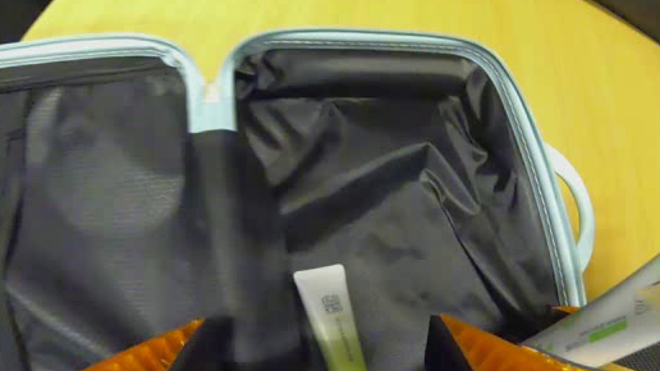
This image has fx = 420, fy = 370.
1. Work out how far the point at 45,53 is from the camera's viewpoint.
roughly 212mm
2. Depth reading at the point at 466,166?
roughly 331mm
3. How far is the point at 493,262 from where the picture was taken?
roughly 295mm
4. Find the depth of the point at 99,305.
roughly 192mm
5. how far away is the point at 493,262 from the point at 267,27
roughly 300mm
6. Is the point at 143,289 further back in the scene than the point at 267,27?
nope
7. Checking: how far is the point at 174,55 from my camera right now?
roughly 234mm
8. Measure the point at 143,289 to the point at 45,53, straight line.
roughly 186mm
